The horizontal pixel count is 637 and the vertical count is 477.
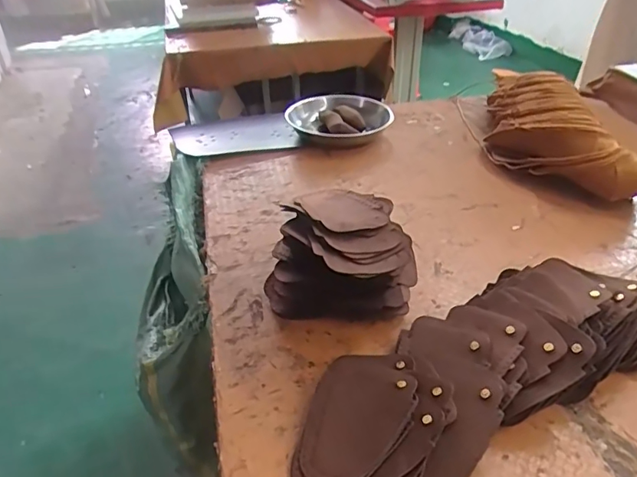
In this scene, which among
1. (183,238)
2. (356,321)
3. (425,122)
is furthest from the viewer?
(425,122)

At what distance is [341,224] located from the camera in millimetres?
537

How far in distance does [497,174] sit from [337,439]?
1.830 ft

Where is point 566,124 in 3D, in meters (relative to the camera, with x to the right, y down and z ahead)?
(0.393, -0.181, 0.804)

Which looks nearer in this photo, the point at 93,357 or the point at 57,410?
the point at 57,410

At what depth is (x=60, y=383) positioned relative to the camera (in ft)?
4.594

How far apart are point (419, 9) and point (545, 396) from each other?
1736 millimetres

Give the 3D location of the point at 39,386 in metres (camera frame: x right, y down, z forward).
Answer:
(-0.769, 0.408, 1.390)

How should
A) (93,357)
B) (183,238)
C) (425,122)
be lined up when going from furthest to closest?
(93,357) > (425,122) > (183,238)

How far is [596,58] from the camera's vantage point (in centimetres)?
154.0

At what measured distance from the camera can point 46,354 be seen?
148.1 cm

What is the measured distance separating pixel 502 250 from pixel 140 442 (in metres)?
1.026

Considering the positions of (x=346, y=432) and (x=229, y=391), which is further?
(x=229, y=391)

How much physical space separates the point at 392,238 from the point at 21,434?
117.5 centimetres

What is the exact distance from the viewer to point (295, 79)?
5.378ft

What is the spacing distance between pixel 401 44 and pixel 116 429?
1692 mm

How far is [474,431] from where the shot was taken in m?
0.430

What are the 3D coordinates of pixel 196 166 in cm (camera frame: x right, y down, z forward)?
(-21.7, -12.8, 89.9)

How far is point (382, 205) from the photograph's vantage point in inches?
22.74

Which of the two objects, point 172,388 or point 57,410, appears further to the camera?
point 57,410

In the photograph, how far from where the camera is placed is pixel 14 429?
1252mm

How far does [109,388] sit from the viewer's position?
135.9cm

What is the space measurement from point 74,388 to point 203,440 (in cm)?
77.2
